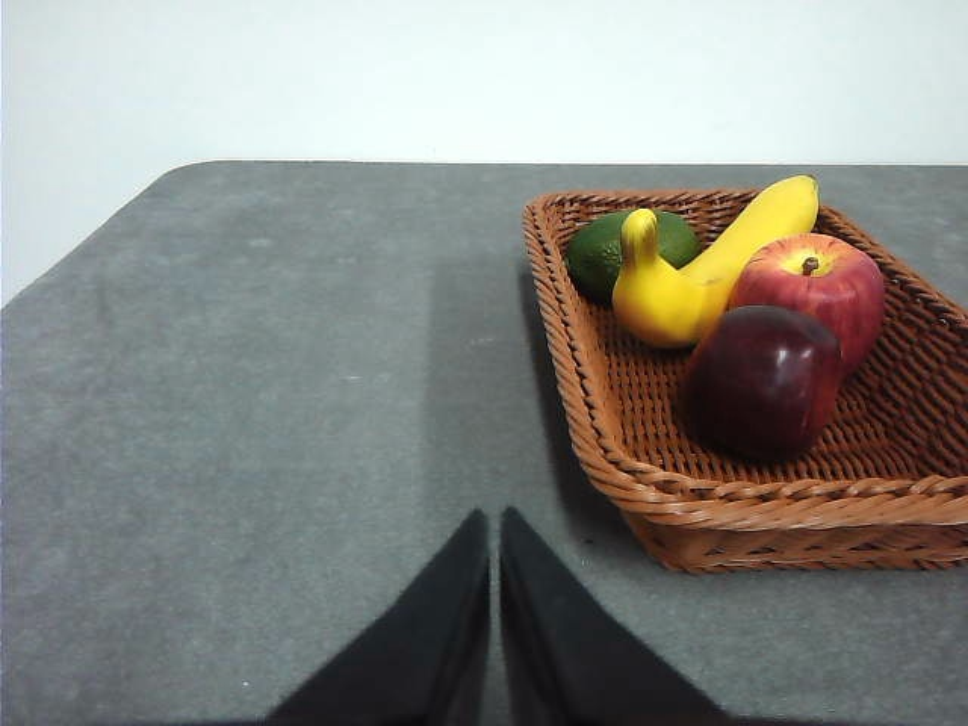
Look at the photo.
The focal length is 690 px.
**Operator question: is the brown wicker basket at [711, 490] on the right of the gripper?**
yes

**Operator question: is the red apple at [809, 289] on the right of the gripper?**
yes

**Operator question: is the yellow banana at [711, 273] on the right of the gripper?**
yes

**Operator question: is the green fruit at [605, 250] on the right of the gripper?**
yes

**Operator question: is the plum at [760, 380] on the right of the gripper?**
yes

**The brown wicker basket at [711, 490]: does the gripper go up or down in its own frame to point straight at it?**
down

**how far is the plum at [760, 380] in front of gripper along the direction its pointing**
6.0 in

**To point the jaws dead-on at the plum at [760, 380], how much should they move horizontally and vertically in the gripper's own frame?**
right by 4.2 in and down by 1.3 in

